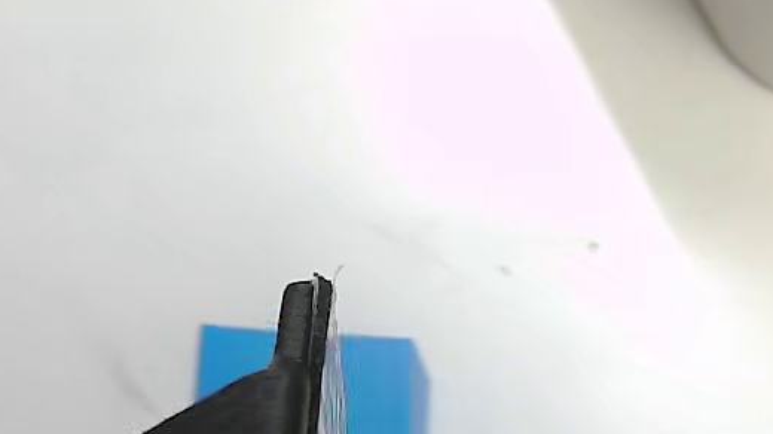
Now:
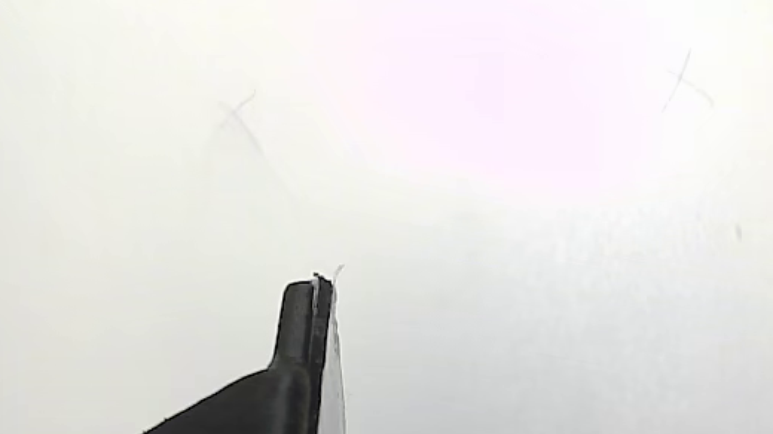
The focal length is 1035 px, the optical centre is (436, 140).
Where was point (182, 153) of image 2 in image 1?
out of view
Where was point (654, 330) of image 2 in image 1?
out of view
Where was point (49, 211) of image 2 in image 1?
out of view
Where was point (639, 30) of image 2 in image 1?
out of view
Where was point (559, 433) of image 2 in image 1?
out of view
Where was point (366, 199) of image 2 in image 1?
out of view
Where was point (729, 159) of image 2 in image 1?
out of view
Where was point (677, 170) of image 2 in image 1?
out of view
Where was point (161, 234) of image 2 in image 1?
out of view
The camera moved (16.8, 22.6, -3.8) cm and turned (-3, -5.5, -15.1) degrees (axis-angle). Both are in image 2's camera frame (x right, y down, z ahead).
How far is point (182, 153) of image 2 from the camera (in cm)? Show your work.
Match in image 1: out of view, so can't triangulate
Estimated depth ~ 22.8 cm
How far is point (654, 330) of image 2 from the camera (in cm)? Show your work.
Match in image 1: out of view, so can't triangulate
Estimated depth ~ 21.3 cm
